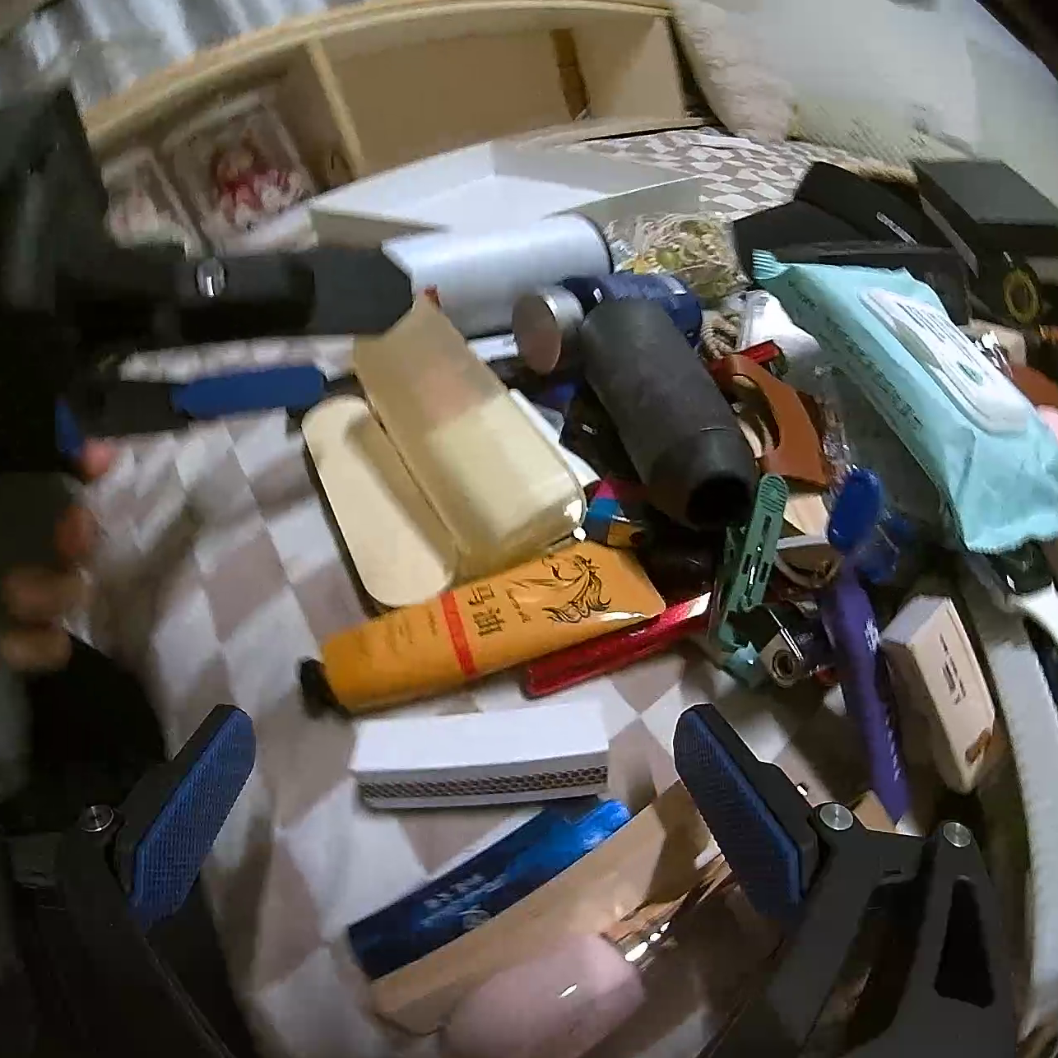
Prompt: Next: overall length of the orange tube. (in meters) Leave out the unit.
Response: 0.102

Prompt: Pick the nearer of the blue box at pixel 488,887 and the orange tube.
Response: blue box

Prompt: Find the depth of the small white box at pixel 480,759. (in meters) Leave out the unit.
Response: 0.117

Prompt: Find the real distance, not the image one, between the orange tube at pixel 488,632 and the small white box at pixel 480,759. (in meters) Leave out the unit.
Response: 0.038

